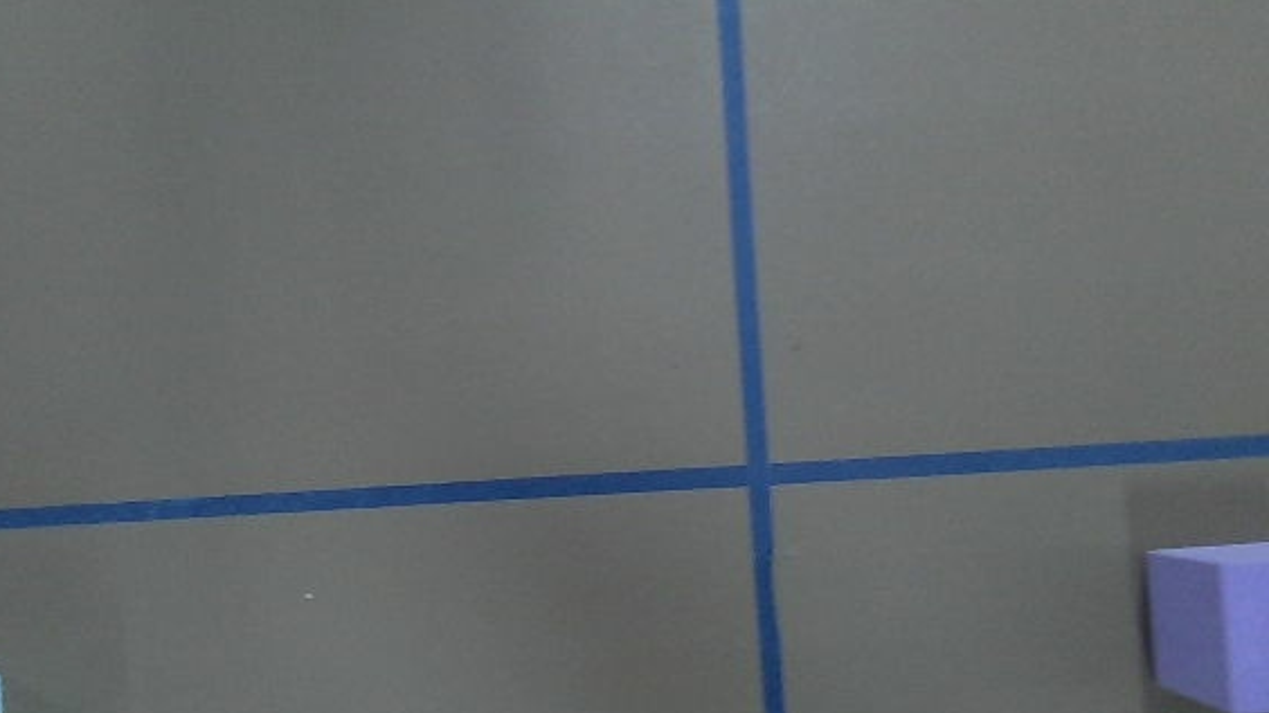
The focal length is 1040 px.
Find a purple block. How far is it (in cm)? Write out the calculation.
Location: (1207, 590)
Opposite edges: (1208, 547), (1208, 705)
Apparent span = 705 - 547 = 158 px
True span ≈ 6.4 cm
Distance = focal length × true span / apparent span = 1040 × 6.4 / 158 = 42.1 cm
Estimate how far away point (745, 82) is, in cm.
46.6
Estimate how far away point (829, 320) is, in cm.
46.8
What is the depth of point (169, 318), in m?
0.488
